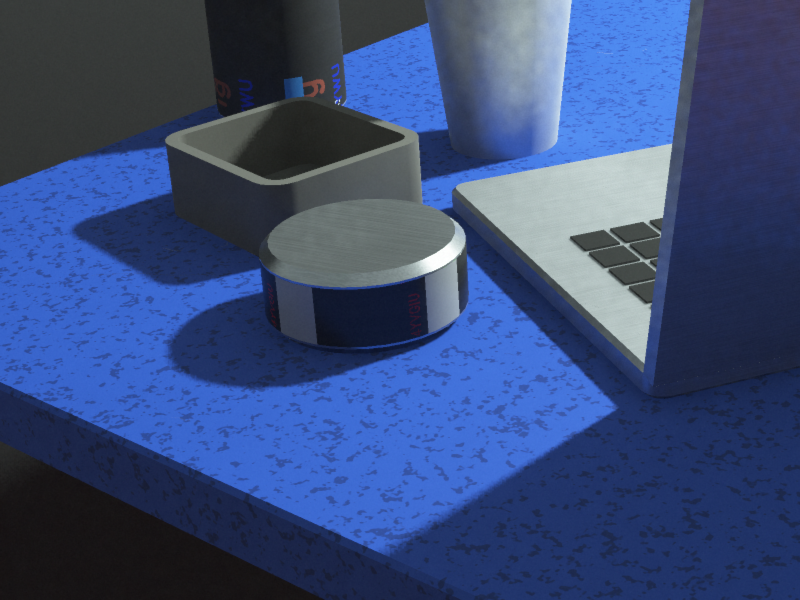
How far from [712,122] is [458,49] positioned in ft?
0.979

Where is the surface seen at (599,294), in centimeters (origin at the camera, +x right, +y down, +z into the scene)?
(8.0, -0.2, 63.5)

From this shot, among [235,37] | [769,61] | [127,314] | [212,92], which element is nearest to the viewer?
[769,61]

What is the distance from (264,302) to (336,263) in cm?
4.4

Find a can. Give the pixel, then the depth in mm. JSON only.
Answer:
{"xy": [364, 275], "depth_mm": 613}

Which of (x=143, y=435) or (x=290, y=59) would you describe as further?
(x=290, y=59)

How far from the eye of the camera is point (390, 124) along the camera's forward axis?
76.3 cm

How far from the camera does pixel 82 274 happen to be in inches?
28.26

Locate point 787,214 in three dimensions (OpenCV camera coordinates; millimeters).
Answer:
(133, -29, 544)

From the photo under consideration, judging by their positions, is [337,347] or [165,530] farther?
[165,530]

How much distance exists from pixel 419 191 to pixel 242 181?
89 mm

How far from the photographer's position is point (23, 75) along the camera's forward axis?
1.166 m

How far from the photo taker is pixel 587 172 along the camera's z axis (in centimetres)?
75.8

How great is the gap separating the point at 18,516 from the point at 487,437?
785 mm

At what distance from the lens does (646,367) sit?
57.4 cm

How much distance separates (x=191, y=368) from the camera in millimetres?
627

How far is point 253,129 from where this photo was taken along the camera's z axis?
794 millimetres

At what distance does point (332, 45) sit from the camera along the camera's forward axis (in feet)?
2.876
